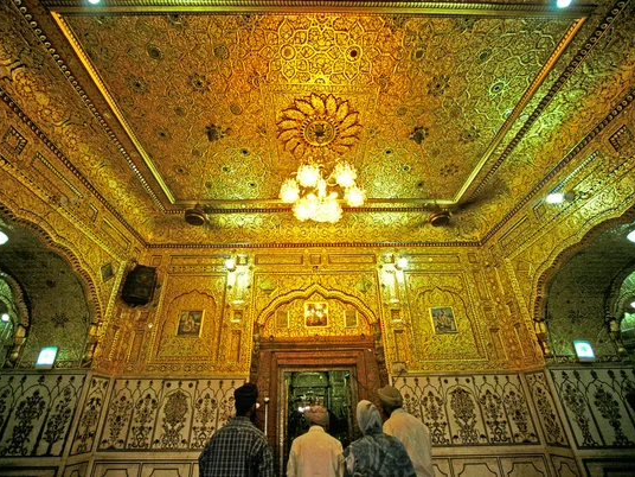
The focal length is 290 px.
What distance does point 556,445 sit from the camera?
172 inches

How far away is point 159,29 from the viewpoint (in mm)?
2976

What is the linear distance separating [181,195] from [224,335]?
2.73 meters

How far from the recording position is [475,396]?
4892 millimetres

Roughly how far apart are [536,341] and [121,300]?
713 cm

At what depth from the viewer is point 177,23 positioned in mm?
2945

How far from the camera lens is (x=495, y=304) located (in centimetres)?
557

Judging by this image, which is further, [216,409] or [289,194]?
[216,409]

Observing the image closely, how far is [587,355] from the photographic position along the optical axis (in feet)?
15.2

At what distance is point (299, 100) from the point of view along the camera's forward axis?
3802mm

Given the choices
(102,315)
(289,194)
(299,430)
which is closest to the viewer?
(289,194)

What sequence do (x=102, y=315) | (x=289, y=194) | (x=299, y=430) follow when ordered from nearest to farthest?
(x=289, y=194) < (x=102, y=315) < (x=299, y=430)

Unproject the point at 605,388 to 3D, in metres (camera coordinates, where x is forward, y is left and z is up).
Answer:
(4.43, -4.36, -2.27)

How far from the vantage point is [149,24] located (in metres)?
2.93

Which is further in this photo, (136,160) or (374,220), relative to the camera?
(374,220)

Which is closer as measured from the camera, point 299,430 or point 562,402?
point 562,402

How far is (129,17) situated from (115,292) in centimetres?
420

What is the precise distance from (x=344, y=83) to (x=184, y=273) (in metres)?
4.62

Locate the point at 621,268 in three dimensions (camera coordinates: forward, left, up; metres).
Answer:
(4.43, -4.58, -0.46)

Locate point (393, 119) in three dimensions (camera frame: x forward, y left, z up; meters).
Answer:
(4.08, -1.07, 1.68)

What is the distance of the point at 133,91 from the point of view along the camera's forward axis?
3535 millimetres

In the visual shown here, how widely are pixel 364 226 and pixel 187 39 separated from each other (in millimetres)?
4414

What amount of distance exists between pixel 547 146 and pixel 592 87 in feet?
2.96
